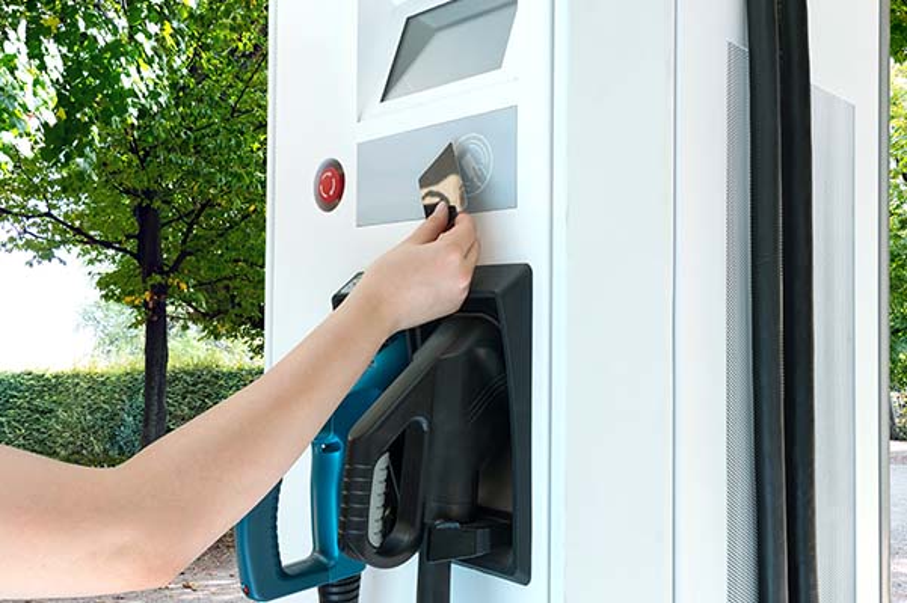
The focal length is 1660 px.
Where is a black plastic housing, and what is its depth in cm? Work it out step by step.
Location: (453, 439)
Edge pixels: (420, 587), (498, 267)
Apparent span = sqrt((498 - 420)**2 + (587 - 267)**2) = 329 px
Actual span ~ 26.6 cm
Depth = focal length * actual span / apparent span = 1660 * 26.6 / 329 = 134.2 cm
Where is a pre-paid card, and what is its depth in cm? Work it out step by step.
Location: (444, 184)
Edge pixels: (448, 143), (448, 222)
Apparent span = 222 - 143 = 79 px
Actual span ~ 6.6 cm
Depth = focal length * actual span / apparent span = 1660 * 6.6 / 79 = 138.7 cm
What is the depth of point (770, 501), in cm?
144.2
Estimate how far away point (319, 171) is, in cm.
161.8
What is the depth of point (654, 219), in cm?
138.5
